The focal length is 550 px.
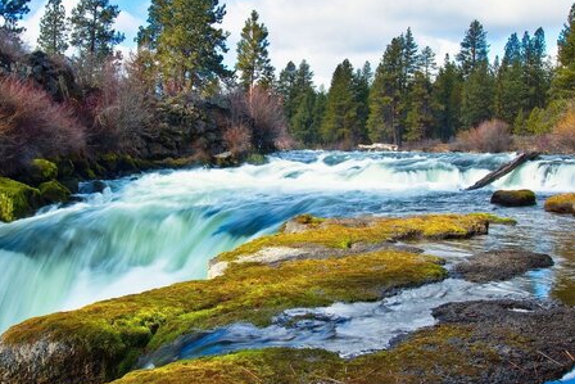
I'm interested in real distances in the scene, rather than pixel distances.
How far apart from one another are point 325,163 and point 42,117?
58.5ft

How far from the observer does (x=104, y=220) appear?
15.6m

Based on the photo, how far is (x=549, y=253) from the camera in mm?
8626

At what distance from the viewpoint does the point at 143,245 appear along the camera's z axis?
13.8m

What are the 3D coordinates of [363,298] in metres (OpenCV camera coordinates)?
(0.80, 1.11, 5.70)

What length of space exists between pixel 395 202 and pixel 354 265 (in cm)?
1131

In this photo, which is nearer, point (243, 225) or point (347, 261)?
point (347, 261)

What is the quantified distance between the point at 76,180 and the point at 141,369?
19.0 m

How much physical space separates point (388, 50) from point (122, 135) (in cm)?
5645

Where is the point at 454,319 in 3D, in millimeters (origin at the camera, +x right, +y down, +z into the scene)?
(1520, 1154, 4966)

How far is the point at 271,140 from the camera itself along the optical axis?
145 ft

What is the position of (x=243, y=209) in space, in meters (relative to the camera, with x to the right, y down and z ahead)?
(-1.38, 0.56, 16.91)

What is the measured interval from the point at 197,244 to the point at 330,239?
5519mm

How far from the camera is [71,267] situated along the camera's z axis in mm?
12472

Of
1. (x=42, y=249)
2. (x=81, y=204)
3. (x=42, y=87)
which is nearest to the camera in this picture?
(x=42, y=249)

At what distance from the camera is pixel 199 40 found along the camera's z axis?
167ft

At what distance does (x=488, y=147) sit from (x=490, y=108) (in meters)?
22.5

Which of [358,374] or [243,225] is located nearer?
[358,374]

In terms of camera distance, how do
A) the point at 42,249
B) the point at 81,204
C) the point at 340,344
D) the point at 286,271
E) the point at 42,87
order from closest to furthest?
the point at 340,344 < the point at 286,271 < the point at 42,249 < the point at 81,204 < the point at 42,87

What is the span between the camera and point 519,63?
7815cm

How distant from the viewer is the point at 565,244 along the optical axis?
951 centimetres

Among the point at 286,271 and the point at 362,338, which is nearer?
the point at 362,338

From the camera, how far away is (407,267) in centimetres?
688
